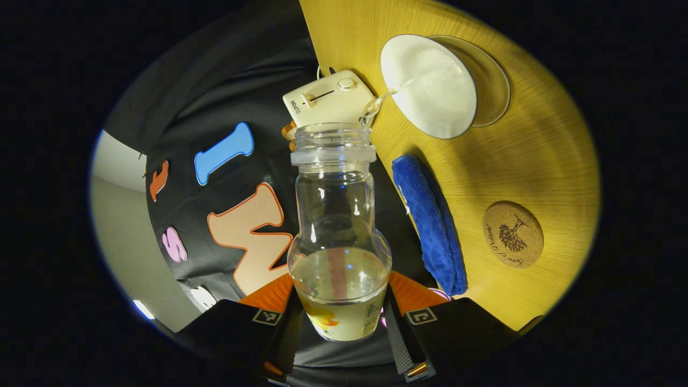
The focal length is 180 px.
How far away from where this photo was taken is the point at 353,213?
81mm

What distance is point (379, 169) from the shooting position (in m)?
0.483

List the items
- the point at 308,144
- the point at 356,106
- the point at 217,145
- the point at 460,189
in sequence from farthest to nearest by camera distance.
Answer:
1. the point at 217,145
2. the point at 356,106
3. the point at 460,189
4. the point at 308,144

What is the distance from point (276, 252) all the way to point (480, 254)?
19.33 inches

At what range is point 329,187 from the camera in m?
0.076

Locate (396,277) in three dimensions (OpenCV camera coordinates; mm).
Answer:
(39, 68, 110)

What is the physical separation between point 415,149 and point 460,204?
121 mm

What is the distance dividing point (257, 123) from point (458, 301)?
1.921ft

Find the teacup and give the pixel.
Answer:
(430,88)

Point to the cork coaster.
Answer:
[513, 234]

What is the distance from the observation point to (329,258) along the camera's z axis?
0.260 feet

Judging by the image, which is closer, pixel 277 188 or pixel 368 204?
pixel 368 204

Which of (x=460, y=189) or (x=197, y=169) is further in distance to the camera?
(x=197, y=169)

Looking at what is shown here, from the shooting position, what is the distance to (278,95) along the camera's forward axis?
1.424ft

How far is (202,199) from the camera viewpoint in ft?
1.482

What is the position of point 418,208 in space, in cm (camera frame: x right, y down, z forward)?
(11.9, 2.2, 25.7)

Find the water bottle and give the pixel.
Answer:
(338, 231)

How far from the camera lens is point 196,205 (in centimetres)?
45.4

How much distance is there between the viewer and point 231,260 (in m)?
0.450

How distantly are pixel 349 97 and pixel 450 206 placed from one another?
256mm
